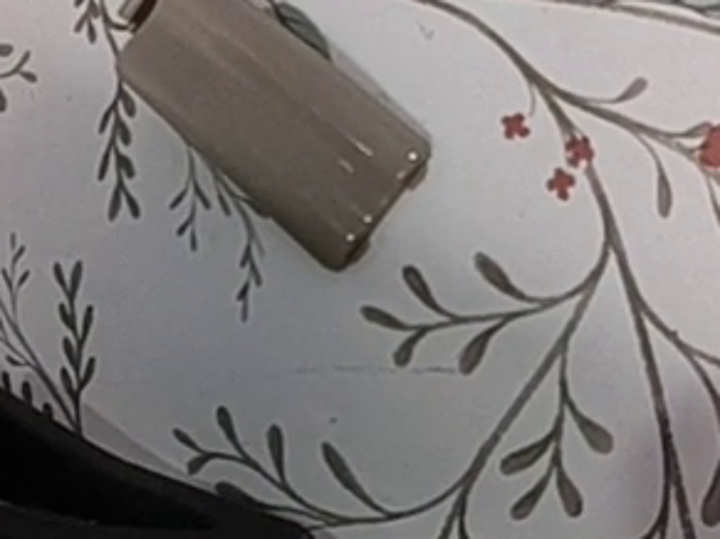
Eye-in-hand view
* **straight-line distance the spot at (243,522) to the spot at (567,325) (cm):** 5
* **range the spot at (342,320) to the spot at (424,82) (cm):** 4
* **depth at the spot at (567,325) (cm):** 11
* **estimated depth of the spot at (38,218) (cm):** 16
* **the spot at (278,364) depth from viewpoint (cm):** 13
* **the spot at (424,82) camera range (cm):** 12
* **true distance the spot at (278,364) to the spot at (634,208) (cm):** 6
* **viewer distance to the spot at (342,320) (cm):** 12
